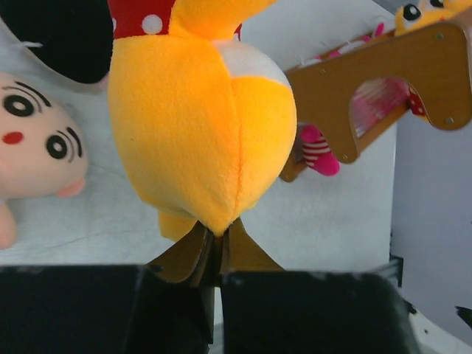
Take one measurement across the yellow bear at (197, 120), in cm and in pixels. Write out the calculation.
Physical size ≈ 7.4 cm
Edge pixels: (111, 121), (296, 119)
Size in the image = √((296 - 111)² + (121 - 119)²) = 185 px
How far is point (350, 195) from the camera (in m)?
0.709
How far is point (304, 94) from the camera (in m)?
0.418
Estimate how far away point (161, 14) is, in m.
0.110
